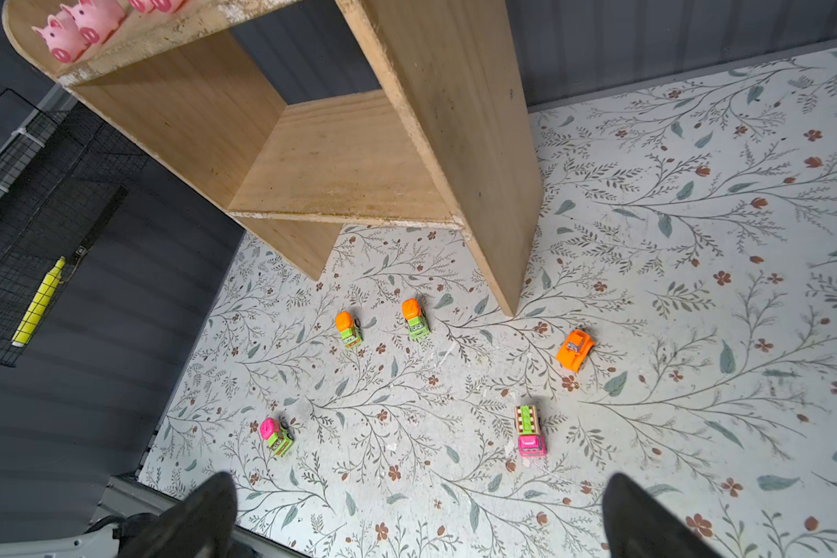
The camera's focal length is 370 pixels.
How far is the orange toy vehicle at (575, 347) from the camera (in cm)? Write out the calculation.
Real size: about 4.5 cm
Opposite edges: (564, 366), (585, 332)
Size in pixels = sqrt((585 - 564)^2 + (366 - 332)^2) = 40 px
Distance = focal length * real size / size in pixels = 370 * 4.5 / 40 = 41.6 cm
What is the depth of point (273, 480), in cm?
56.1
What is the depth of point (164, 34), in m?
0.265
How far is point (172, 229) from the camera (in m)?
0.815
